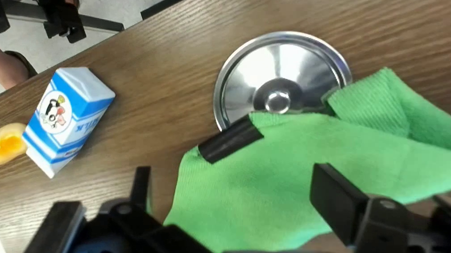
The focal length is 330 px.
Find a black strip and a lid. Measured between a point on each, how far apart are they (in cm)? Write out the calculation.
Black strip: at (241, 134), depth ≈ 25.4 cm
Lid: at (280, 73), depth ≈ 24.5 cm
Offset across the image ≈ 5.4 cm
Depth offset = 25.4 - 24.5 = 0.9 cm
Straight-line distance = √(offset across the image² + depth offset²) = √(5.4² + 0.9²) = 5.5 cm
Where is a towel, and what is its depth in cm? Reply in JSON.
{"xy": [390, 141], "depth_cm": 20.7}
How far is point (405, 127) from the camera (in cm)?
21.5
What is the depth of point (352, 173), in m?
0.22
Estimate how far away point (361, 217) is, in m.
0.13
